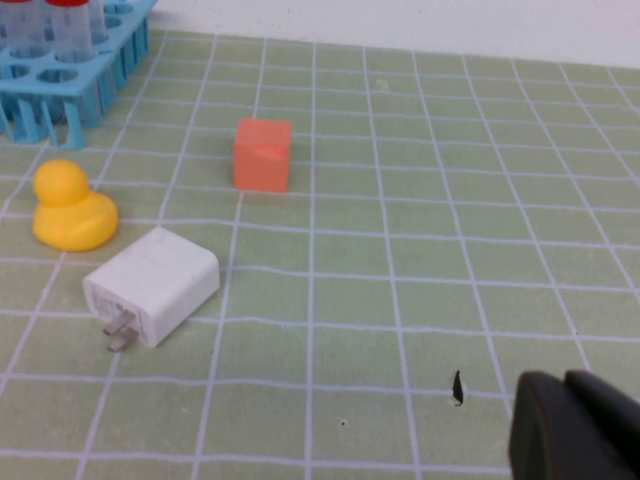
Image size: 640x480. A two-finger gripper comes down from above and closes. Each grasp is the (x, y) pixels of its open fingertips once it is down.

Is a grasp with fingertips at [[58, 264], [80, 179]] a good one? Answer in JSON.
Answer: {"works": true}

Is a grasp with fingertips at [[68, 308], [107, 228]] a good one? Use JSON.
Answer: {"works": false, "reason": "finger_hits_object"}

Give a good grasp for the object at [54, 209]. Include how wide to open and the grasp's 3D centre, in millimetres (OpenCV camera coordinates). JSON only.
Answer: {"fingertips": [[24, 210], [128, 224]], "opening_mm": 64, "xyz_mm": [-144, -18, 371]}

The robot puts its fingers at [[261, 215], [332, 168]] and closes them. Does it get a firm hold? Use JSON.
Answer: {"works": false, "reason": "slips"}

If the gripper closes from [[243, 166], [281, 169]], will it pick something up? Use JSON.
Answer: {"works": false, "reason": "too_narrow"}

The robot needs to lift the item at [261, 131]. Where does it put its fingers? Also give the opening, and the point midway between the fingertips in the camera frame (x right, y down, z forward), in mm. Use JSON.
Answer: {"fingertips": [[221, 165], [304, 171]], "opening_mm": 59, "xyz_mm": [-35, -56, 431]}

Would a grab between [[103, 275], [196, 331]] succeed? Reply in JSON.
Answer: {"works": true}

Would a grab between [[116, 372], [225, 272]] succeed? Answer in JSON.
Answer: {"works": true}

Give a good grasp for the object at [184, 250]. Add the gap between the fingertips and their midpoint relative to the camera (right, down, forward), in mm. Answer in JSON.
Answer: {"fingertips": [[101, 369], [229, 273]], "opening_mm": 90, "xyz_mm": [-75, 37, 323]}

